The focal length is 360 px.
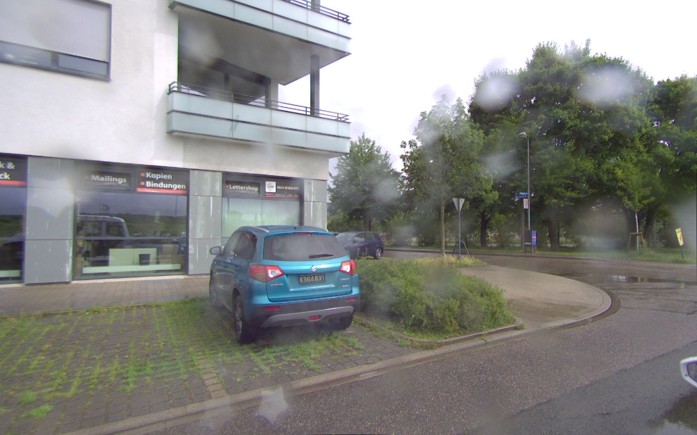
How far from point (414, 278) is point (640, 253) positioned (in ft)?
63.8

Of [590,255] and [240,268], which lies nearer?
[240,268]

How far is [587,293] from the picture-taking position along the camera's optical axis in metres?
8.53

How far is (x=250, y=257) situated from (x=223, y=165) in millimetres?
7078

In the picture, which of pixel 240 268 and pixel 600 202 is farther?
pixel 600 202

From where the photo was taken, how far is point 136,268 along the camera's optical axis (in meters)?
10.1

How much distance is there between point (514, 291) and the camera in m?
8.58

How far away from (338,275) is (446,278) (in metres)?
1.84

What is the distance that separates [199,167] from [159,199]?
144 cm

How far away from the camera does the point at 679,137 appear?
2555 centimetres

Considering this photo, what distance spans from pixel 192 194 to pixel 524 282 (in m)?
9.89

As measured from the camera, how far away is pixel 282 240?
4742 millimetres

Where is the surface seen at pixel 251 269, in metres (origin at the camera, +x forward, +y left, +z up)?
(4.70, 1.31, -0.62)

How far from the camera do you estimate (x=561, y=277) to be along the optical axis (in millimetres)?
11566

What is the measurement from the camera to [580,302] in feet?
23.9

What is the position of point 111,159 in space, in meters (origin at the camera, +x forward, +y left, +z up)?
(9.79, 6.56, 1.61)

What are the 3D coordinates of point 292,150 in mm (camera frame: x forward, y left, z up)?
(12287, 2013, 2297)

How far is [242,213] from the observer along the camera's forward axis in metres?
12.0

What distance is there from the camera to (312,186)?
12.7m

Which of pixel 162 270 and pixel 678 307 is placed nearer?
pixel 678 307

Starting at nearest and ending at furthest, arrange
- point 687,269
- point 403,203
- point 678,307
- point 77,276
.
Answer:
1. point 678,307
2. point 77,276
3. point 687,269
4. point 403,203

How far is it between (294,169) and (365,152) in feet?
97.9

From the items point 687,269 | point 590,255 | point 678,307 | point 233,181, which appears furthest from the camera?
point 590,255
